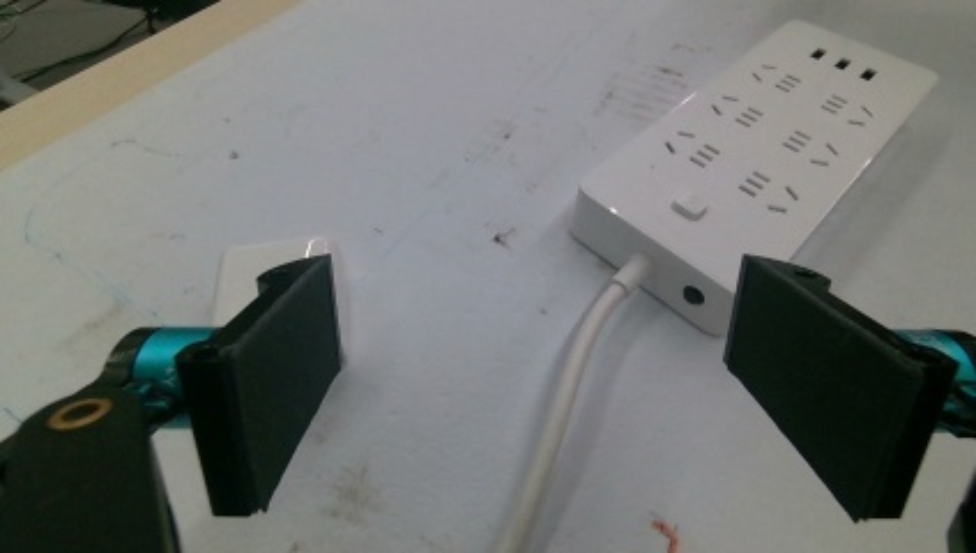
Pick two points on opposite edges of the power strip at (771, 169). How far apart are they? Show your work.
Actual span ~ 8.7 cm
Edges: (687, 99), (825, 214)
Span in the image = sqrt((825 - 687)**2 + (214 - 99)**2) = 180 px
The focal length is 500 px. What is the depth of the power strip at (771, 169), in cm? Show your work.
Distance from the camera = focal length * actual span / span in the image = 500 * 8.7 / 180 = 24.2 cm
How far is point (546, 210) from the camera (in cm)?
25.0
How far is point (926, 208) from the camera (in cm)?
25.4
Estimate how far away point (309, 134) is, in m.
0.282
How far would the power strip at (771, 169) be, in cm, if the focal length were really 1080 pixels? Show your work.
Distance from the camera = focal length * actual span / span in the image = 1080 * 8.7 / 180 = 52.2 cm
